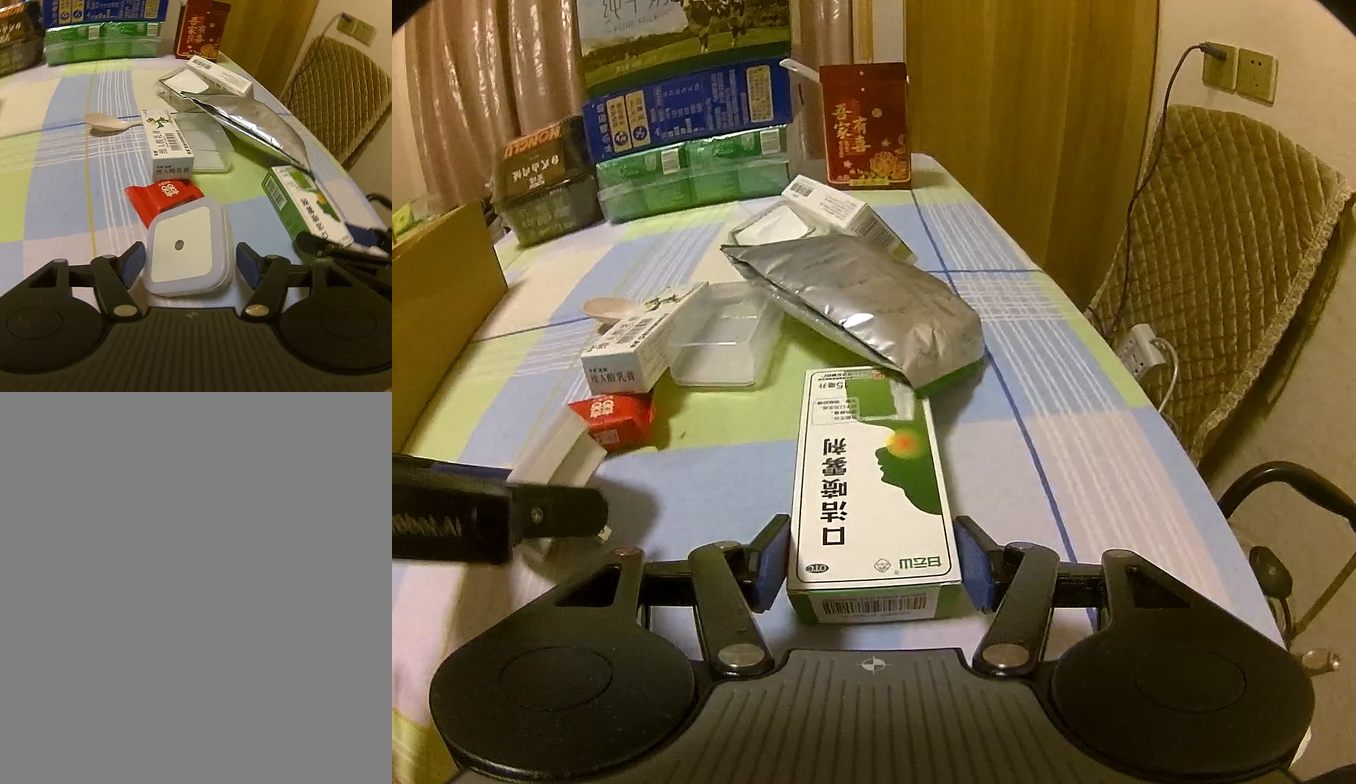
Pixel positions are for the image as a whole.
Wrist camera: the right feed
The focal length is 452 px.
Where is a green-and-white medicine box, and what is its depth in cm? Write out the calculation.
Location: (874, 470)
Edge pixels: (792, 496), (946, 496)
Size in the image = 946 − 792 = 154 px
True size ≈ 5.0 cm
Depth = focal length × true size / size in the image = 452 × 5.0 / 154 = 14.7 cm
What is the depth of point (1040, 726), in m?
0.043
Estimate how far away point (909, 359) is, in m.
0.208
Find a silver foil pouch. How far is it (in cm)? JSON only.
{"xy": [869, 308], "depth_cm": 22.2}
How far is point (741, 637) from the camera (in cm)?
6.2
